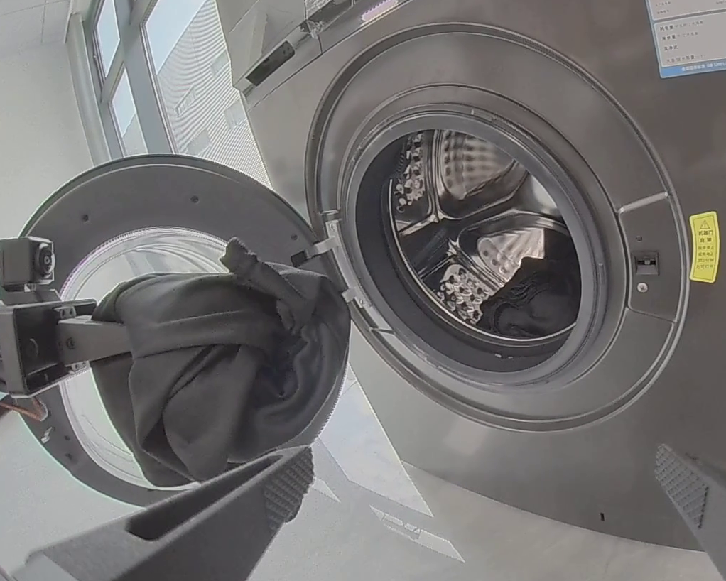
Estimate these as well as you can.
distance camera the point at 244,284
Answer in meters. 0.22
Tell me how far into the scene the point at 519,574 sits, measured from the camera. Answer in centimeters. 44
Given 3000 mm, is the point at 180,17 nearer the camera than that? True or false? True.
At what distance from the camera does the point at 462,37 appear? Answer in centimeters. 24
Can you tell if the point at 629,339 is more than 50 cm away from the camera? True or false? False.
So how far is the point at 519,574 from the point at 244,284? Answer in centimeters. 56
